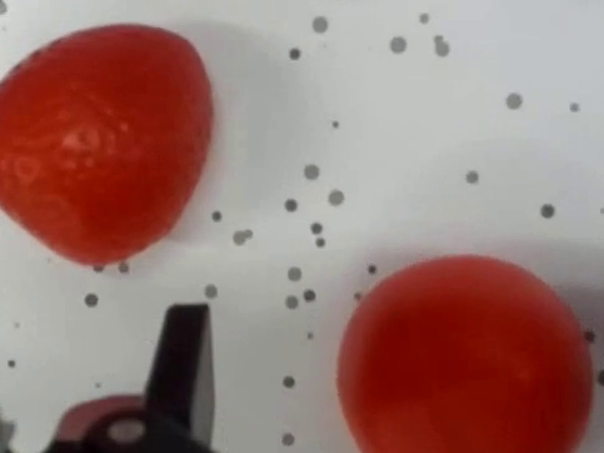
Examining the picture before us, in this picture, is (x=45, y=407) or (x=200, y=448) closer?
(x=200, y=448)

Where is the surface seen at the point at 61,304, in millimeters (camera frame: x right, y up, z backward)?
(-51, -17, -195)

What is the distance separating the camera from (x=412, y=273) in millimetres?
170

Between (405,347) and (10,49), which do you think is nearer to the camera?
(405,347)

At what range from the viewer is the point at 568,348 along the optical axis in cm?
16.0

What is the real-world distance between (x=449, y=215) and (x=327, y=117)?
0.03m

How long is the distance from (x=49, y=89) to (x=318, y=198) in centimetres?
5.7

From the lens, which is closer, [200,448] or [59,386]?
[200,448]

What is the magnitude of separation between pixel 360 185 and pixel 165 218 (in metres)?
0.04

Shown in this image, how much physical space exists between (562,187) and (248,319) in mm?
69

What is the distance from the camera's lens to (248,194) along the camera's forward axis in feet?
0.62

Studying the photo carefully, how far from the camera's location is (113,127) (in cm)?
15.8

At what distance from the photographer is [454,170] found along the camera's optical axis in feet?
0.60

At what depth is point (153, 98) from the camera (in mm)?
162

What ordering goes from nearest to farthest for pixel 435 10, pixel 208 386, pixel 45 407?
pixel 208 386 → pixel 435 10 → pixel 45 407

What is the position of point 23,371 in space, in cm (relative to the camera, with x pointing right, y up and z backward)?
(-6.0, -3.1, -19.8)

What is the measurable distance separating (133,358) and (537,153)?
0.306 ft

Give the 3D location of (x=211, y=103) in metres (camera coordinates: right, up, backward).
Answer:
(-0.018, 0.025, -0.185)

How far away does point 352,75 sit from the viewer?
0.18 m

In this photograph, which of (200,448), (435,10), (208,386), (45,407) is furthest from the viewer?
(45,407)

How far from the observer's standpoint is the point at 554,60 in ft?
0.58

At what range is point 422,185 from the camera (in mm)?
183
